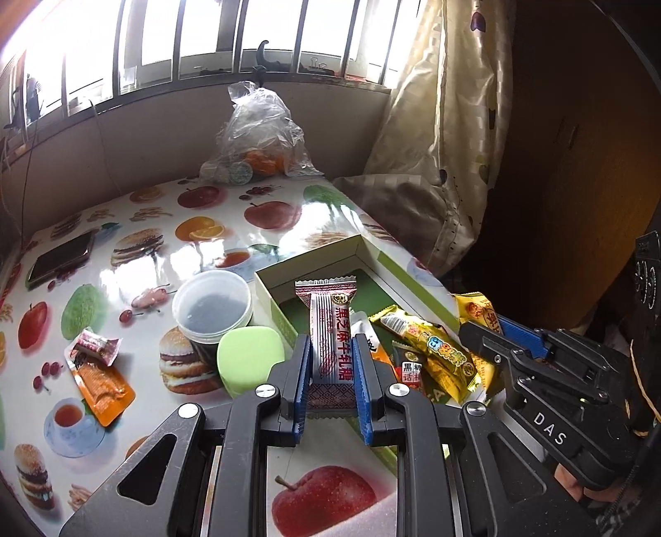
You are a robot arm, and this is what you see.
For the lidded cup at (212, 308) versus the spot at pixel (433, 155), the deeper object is the spot at pixel (433, 155).
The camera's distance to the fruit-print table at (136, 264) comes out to 28 cm.
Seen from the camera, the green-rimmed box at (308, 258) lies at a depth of 29 cm.
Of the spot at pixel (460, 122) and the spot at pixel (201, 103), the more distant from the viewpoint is the spot at pixel (460, 122).
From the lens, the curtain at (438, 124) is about 50 cm away.
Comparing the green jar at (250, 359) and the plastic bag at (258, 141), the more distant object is the plastic bag.
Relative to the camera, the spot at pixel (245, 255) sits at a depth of 32 cm.
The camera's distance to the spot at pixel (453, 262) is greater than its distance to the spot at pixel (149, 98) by 28 cm.
